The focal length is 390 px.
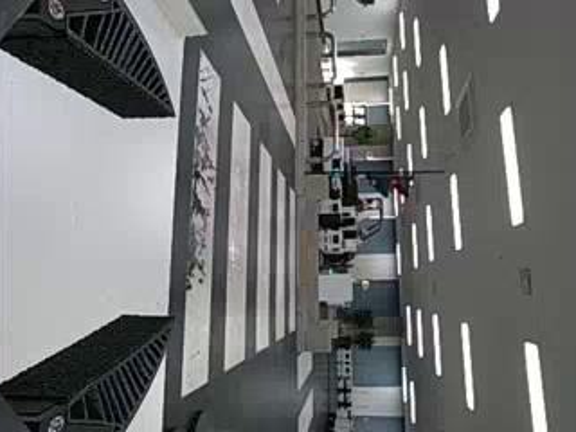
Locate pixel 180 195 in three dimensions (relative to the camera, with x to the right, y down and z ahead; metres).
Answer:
(-0.635, -0.124, 2.382)

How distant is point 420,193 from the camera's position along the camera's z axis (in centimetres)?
940.5

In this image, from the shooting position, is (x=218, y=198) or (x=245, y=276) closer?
(x=218, y=198)

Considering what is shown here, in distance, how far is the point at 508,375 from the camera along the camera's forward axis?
165.44 inches

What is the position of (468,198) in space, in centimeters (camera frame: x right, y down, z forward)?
(265.8, -25.2, 556.3)

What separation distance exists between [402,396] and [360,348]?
6.776 feet

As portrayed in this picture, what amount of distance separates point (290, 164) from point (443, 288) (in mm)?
3810

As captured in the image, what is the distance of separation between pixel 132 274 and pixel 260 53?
4.38 meters

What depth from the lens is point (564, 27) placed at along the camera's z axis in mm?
2919

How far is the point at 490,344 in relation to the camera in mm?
4768

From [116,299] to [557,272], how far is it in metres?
3.60

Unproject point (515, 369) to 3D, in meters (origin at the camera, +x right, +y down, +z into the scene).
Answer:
(2.417, 1.636, 3.974)

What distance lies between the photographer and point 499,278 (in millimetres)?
4391

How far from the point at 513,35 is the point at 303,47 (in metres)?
4.07

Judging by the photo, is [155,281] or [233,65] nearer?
[155,281]

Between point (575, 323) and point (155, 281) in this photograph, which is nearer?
point (155, 281)

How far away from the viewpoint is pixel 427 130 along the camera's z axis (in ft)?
27.35

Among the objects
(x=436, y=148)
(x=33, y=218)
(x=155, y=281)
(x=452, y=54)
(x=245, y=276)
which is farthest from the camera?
(x=436, y=148)

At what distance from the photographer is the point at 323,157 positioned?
7030 mm

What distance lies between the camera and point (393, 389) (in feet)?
42.67

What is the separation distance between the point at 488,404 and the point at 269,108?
4.68m

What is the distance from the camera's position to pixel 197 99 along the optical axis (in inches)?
104.18

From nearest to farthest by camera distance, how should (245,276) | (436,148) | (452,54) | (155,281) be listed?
(155,281)
(245,276)
(452,54)
(436,148)
